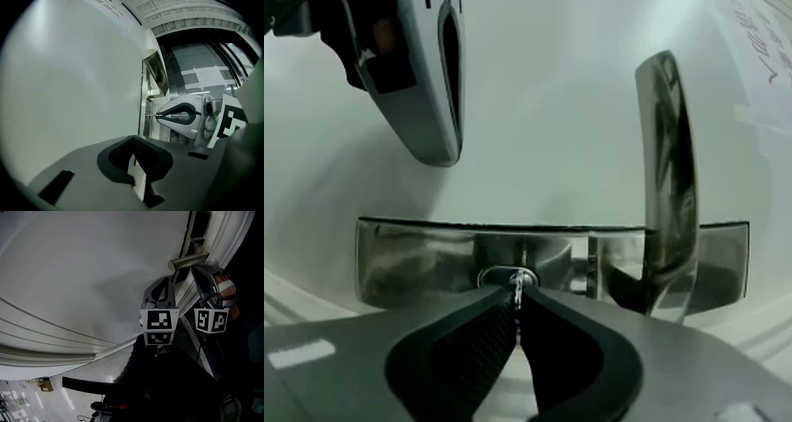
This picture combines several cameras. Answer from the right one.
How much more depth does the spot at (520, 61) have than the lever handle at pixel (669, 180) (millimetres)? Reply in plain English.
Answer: I'd say 71 millimeters.
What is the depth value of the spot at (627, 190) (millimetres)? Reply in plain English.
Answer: Around 142 millimeters.
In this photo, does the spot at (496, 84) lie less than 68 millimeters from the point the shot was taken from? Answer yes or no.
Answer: no
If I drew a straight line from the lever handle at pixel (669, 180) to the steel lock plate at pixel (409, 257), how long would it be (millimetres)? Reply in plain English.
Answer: I'd say 166 millimeters.
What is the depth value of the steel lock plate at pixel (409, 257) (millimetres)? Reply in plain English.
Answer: About 141 millimeters from the camera.
